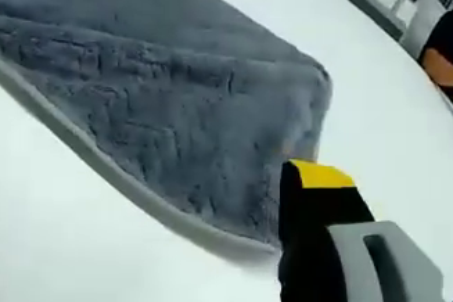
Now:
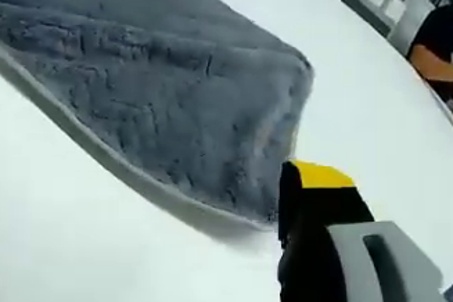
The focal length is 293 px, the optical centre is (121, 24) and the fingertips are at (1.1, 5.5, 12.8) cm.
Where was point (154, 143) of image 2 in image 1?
[176, 169]
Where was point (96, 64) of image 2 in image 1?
[113, 84]
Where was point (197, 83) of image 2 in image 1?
[219, 101]
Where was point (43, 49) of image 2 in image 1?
[56, 68]
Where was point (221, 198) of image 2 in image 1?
[244, 224]
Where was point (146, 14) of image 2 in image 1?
[159, 24]
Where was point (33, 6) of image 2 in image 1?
[44, 21]
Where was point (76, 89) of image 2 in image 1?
[95, 113]
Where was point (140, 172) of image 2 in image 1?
[162, 201]
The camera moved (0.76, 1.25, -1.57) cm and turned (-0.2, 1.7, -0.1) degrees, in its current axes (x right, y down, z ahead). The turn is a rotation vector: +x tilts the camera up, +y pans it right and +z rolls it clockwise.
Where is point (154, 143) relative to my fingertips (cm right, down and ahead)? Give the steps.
In image 1: (176, 169)
Lens distortion: too large to triangulate
Depth by eye ≈ 20.1 cm
Right of the camera ≈ 2.4 cm
Down from the camera ≈ 8.7 cm
From the fingertips = (right, down, depth) - fingertips = (2.4, 8.7, 20.1) - (1.1, 5.5, 12.8) = (1.3, 3.2, 7.3) cm
Would closing now pinch that exact spot? no
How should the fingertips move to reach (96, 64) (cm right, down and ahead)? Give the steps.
In image 1: (113, 84)
Lens distortion: small
Corrected for the turn = (113, 84) rotated by (0.2, -1.7, 0.1) degrees = (104, 83)
Parallax in y = 83 - 64 = 19 px
Pixels from centre = 83 - 24 = 59 px
Depth = (focal length * move down - pixels from centre * move ahead) / parallax = (293 * 1.25 - 59 * (-1.57)) / 19 = (366.25 - (-92.63)) / 19 = 458.88 / 19 = 24.2 cm
Right of the camera = (x - centre x) * depth / focal length = (96 - 121) * 24.2 / 293 = -2.1 cm
Down from the camera = (y - centre y) * depth / focal length = (64 - 24) * 24.2 / 293 = 3.3 cm
From the fingertips = (right, down, depth) - fingertips = (-2.1, 3.3, 24.2) - (1.1, 5.5, 12.8) = (-3.2, -2.2, 11.4) cm
Would closing now pinch that exact spot? no
